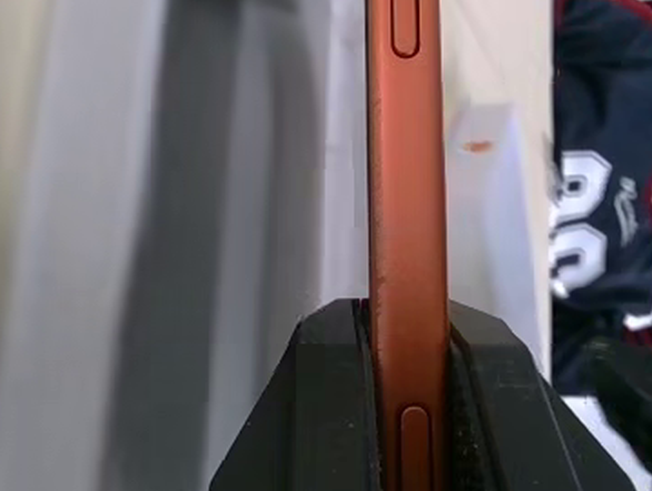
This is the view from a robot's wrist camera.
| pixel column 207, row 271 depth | 14.9 cm |
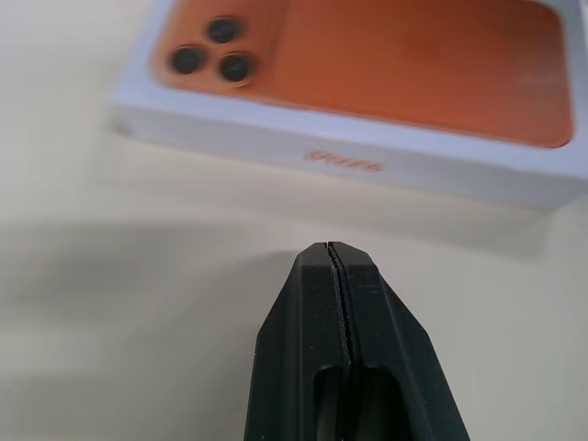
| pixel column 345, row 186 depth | 12.3 cm |
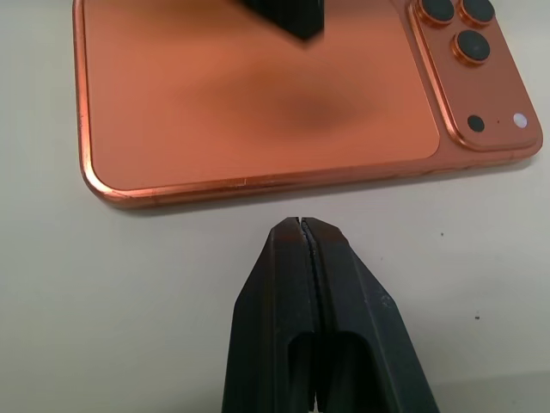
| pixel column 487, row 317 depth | 11.7 cm |
